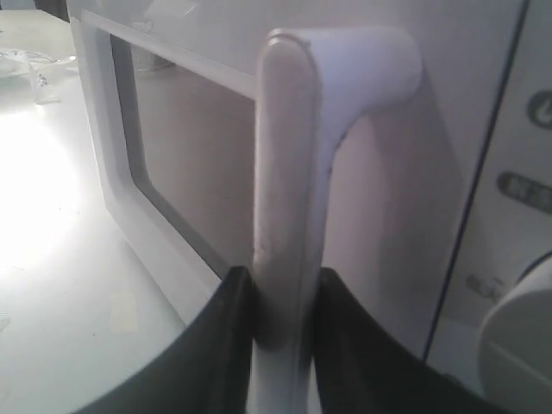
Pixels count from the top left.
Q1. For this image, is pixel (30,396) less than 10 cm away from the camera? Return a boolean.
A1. False

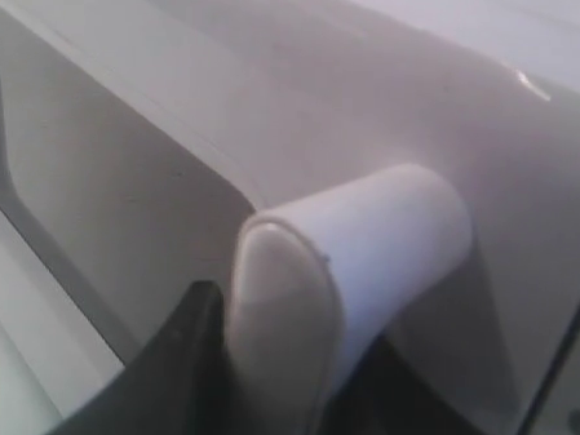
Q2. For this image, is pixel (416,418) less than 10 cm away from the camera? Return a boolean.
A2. True

